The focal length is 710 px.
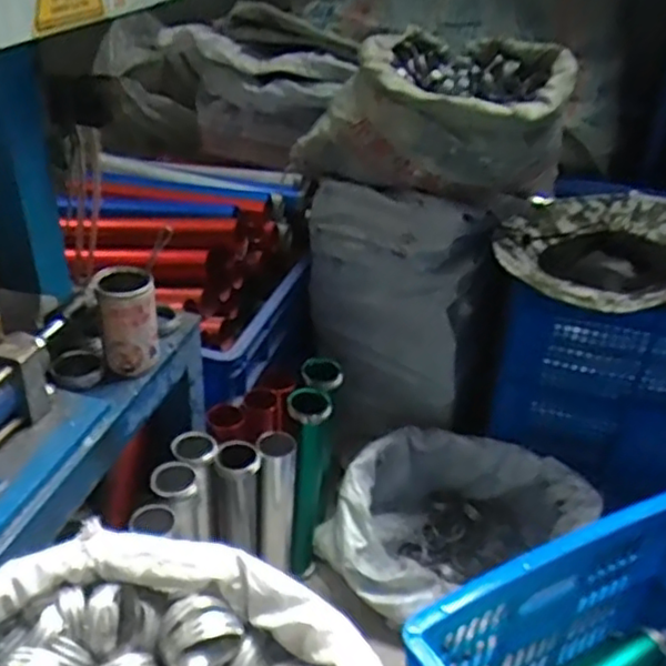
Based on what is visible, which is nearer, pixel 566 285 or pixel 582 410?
pixel 566 285

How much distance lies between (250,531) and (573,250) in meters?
0.64

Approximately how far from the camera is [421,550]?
1215mm

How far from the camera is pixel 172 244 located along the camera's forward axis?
1088mm

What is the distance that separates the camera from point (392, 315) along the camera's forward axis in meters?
1.25

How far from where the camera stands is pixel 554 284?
101.8cm

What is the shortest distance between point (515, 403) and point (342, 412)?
0.33 meters

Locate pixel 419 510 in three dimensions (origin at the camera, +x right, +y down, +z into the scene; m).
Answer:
(0.150, 0.309, 1.232)

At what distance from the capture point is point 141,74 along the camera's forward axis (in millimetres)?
1735

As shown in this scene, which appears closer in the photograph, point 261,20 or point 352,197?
point 352,197

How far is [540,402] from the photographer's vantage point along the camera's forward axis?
46.10 inches

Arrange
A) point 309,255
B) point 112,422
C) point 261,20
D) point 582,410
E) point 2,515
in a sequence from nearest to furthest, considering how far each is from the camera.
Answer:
point 2,515 → point 112,422 → point 582,410 → point 309,255 → point 261,20

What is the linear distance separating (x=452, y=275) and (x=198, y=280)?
0.42 m

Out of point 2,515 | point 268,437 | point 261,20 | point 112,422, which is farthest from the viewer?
point 261,20

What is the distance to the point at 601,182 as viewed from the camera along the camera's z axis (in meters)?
1.31

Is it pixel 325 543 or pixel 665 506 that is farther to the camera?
pixel 325 543

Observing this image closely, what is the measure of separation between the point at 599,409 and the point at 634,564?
31.4 cm

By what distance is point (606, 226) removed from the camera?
1.12 metres

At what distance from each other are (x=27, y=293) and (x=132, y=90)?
92.8 centimetres

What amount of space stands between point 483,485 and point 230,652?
2.422 ft

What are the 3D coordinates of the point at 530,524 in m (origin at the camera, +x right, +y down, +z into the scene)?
(0.331, 0.321, 1.186)

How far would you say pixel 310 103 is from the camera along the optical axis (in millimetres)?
1344

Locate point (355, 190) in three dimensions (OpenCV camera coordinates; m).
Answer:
(0.039, -0.245, 1.216)
